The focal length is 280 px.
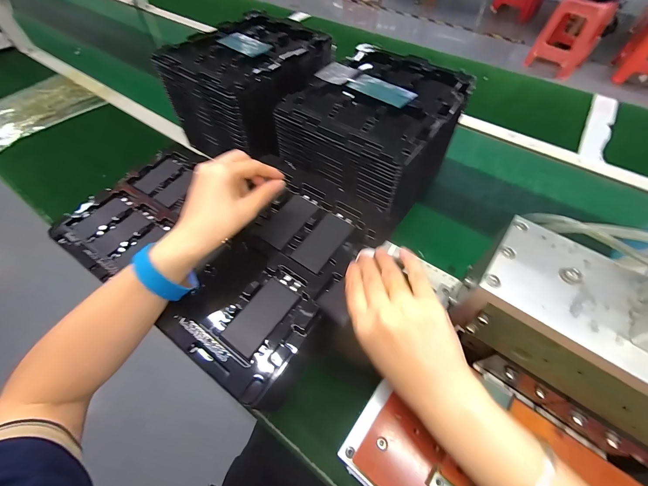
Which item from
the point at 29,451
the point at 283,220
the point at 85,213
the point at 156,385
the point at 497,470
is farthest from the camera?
the point at 156,385

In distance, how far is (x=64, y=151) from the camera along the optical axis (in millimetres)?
735

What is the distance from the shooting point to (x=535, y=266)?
208 millimetres

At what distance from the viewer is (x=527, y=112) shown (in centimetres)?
72.1

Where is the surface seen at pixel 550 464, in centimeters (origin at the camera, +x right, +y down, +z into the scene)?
(14.2, 13.9, 17.8)

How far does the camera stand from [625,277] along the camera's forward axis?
20.1 centimetres

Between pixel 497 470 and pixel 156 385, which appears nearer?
pixel 497 470

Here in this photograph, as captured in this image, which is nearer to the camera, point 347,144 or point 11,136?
point 347,144

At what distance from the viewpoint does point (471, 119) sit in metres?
0.682

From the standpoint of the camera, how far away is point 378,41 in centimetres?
95.2

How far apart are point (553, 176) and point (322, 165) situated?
0.482 metres

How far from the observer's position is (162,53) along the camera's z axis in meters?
0.501

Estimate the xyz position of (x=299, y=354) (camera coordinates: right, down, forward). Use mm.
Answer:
(-34, 154, 393)

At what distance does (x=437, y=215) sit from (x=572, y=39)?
8.183 feet

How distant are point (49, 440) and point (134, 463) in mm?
542

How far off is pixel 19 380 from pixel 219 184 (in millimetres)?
257

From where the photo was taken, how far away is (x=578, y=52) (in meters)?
1.966

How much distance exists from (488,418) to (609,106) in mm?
912

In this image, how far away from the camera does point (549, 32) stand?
2.010m

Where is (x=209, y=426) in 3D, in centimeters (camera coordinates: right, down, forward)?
(-29.1, 46.4, 71.8)

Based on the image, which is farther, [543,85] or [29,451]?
[543,85]

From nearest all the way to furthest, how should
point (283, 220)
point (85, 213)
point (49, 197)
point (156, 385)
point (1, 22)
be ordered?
point (283, 220), point (85, 213), point (156, 385), point (49, 197), point (1, 22)

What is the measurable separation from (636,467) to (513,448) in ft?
0.584
